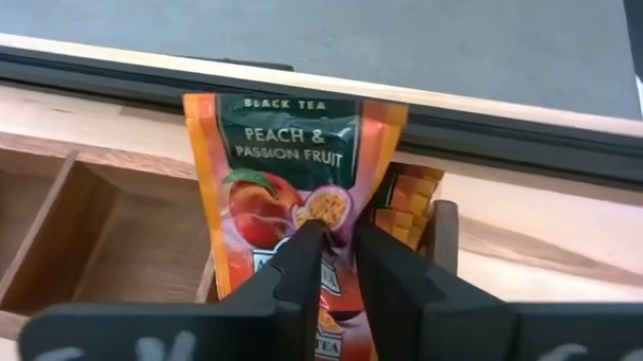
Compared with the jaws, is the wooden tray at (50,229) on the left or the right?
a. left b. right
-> a
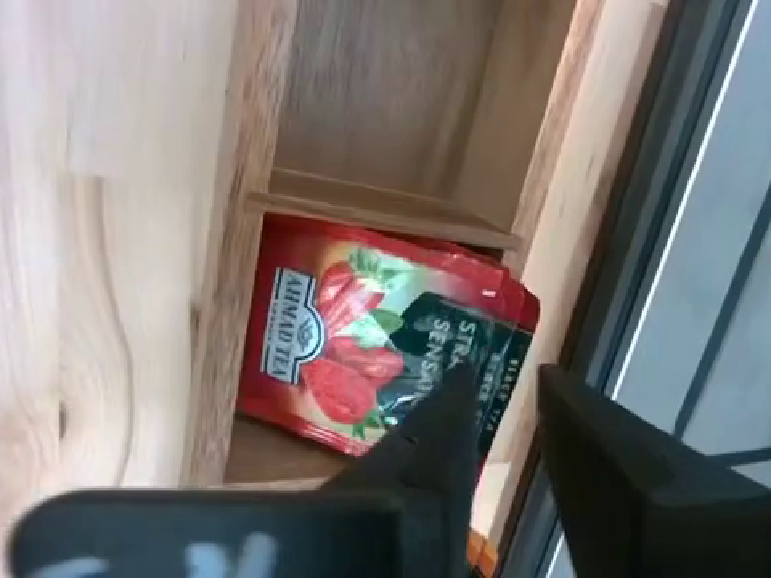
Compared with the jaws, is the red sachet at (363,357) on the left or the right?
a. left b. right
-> a
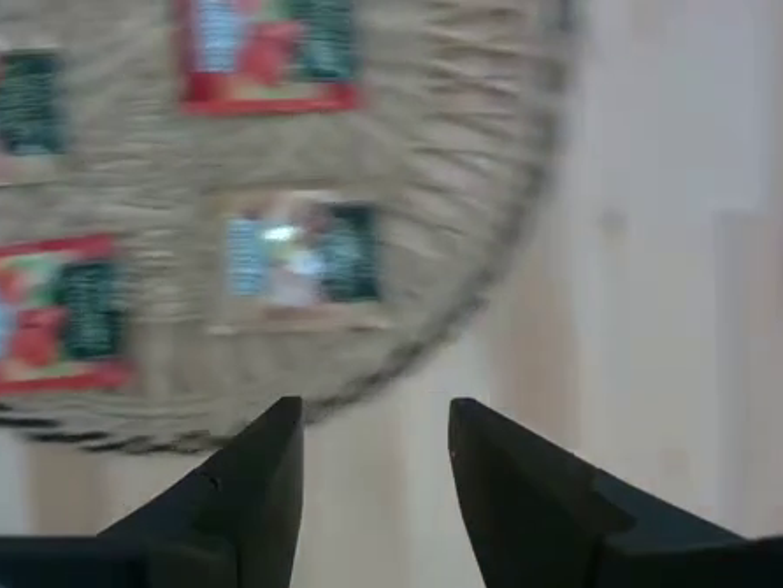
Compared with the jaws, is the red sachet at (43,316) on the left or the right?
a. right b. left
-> b
